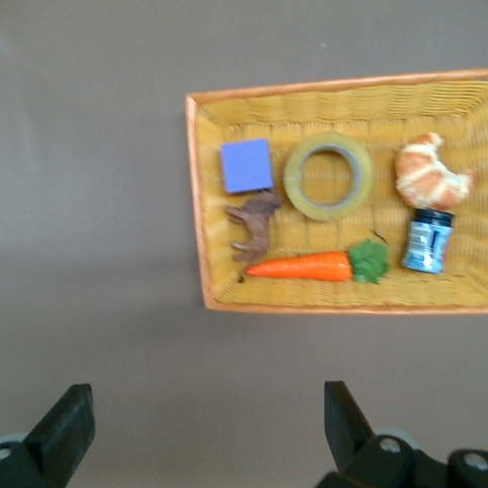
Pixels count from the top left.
[request] Assuming x increases rightward, does the tape have a smaller x-coordinate than the image's centre pixel?
[reply] no
[request] If a text caption were centered exactly between the tape and the purple cube @ x=246, y=158, on which side of the caption would the purple cube @ x=246, y=158 be: right or left?
[reply] left
[request] Which of the purple cube @ x=246, y=158 or the croissant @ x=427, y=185 could be slid right, as the camera sees it, without getting any closer to the other?
[reply] the croissant
